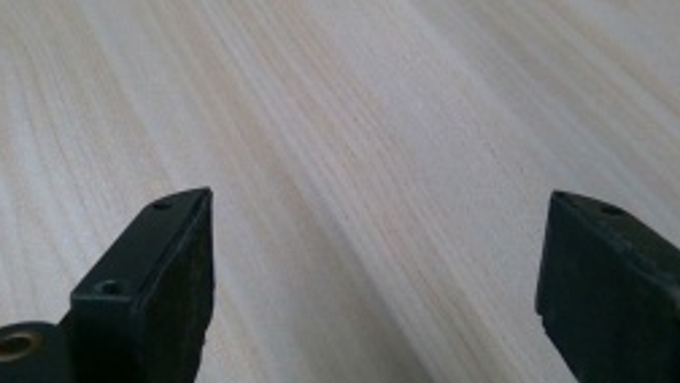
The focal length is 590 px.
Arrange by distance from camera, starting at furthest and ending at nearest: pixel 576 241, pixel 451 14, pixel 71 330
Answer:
pixel 451 14, pixel 576 241, pixel 71 330

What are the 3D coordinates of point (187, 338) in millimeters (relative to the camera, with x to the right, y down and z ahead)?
(-22, 22, 85)

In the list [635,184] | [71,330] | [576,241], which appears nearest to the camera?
[71,330]

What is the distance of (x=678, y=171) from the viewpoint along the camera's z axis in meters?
0.146

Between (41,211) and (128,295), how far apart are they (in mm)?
105

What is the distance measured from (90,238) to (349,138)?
7.3cm

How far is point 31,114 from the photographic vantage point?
0.166 metres

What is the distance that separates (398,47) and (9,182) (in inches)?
4.51

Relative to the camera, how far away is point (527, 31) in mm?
163

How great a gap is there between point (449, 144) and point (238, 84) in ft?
0.198

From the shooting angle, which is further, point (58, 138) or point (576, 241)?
point (58, 138)

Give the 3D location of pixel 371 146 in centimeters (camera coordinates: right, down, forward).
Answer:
(0.8, -1.2, 15.4)

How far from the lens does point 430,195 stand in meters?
0.149

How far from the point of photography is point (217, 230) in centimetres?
15.0

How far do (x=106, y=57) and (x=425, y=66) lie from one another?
93 mm

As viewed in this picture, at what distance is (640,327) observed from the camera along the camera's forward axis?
7.3 cm

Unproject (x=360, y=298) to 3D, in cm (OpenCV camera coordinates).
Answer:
(0.5, 2.5, 14.1)

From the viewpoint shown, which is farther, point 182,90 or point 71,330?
point 182,90

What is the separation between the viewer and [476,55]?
16.1 centimetres

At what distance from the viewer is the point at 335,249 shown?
0.146m

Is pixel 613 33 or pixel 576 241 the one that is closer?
pixel 576 241

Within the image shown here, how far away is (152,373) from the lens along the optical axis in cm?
7.0

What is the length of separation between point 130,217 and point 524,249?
0.100 meters
